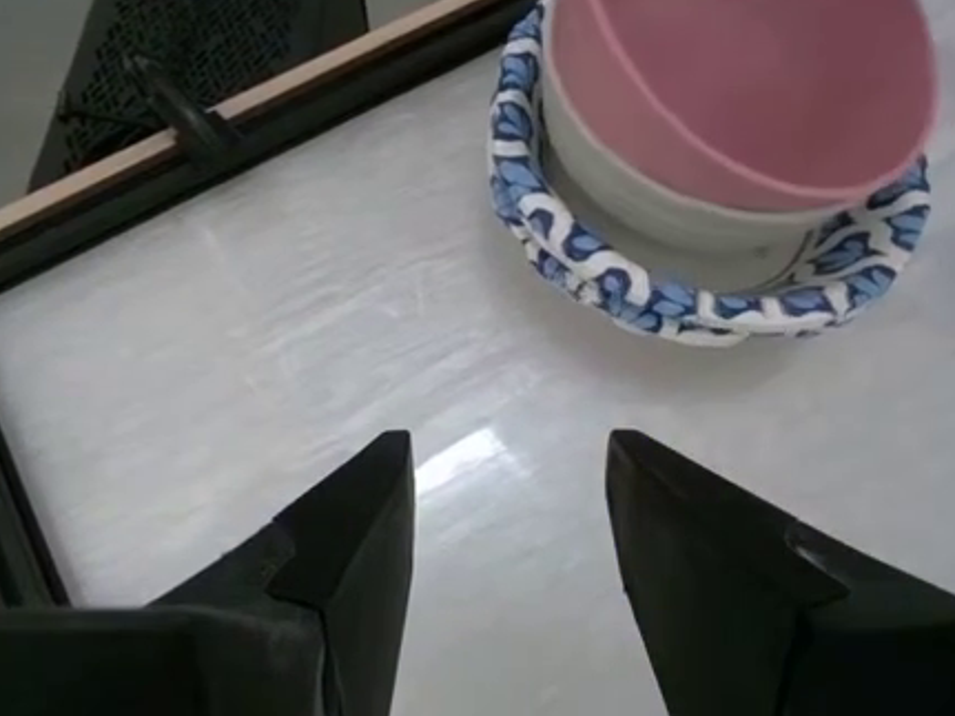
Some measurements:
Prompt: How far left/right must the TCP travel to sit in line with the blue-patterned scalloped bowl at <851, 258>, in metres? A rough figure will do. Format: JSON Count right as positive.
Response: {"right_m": 0.15}

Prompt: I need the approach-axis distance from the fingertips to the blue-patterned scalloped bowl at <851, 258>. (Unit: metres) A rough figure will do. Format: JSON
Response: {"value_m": 0.19}

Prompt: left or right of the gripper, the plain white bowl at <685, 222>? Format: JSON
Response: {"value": "right"}

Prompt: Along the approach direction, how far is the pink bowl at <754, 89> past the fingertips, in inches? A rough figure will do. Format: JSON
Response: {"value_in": 8}

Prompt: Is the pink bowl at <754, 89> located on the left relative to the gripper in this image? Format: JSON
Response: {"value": false}

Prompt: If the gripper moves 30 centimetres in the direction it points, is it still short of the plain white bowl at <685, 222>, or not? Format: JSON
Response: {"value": false}

